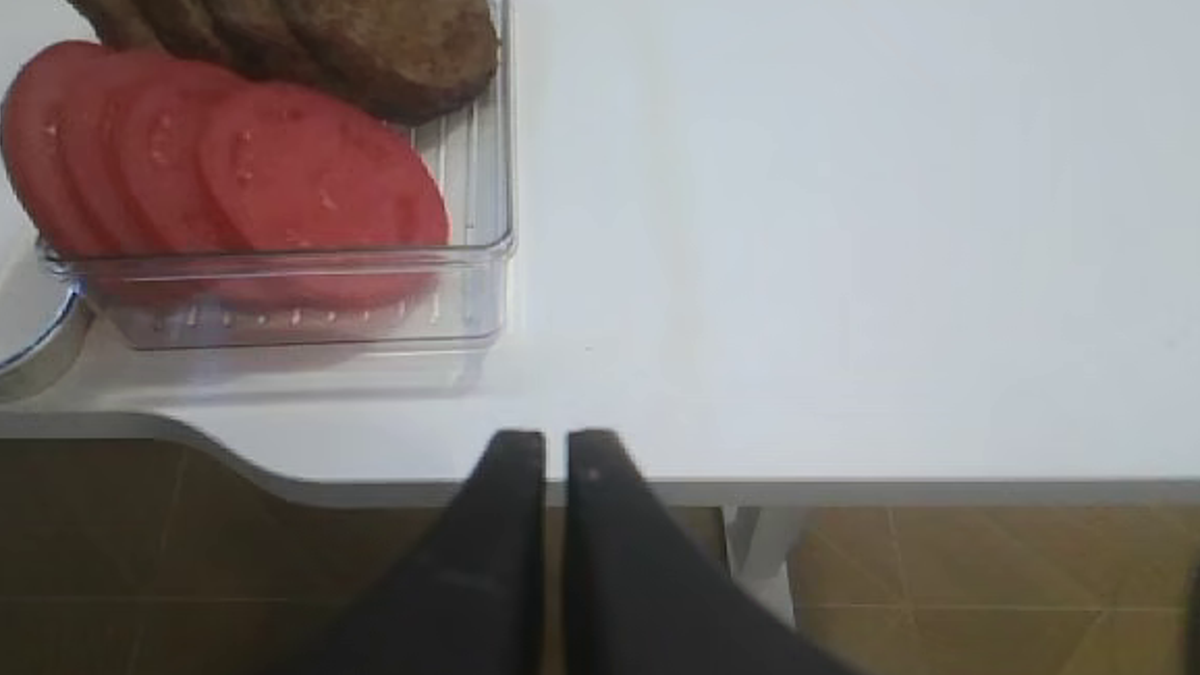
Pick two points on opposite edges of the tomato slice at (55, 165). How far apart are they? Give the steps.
Actual span ≈ 6.3 cm
Edge pixels: (54, 44), (56, 250)
Apparent span = sqrt((56 - 54)^2 + (250 - 44)^2) = 206 px
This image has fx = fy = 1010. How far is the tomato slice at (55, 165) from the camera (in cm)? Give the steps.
Distance = focal length * actual span / apparent span = 1010 * 6.3 / 206 = 30.9 cm
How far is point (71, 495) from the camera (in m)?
1.16
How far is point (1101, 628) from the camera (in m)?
1.08
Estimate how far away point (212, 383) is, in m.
0.32
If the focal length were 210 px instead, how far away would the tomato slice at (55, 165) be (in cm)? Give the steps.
Distance = focal length * actual span / apparent span = 210 * 6.3 / 206 = 6.4 cm
